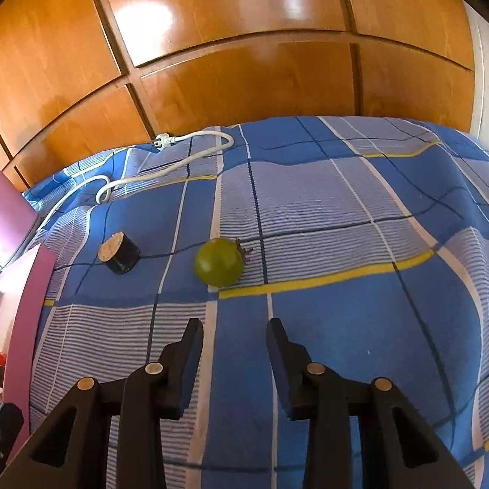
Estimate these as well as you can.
**Question:** Suppose the robot wants the dark cut roll to leave its view as fast as possible. Should it rotate the camera left or right?
**Answer:** Right

**Question:** If the robot kept only the right half of the image, would the dark cut roll still be visible?
**Answer:** No

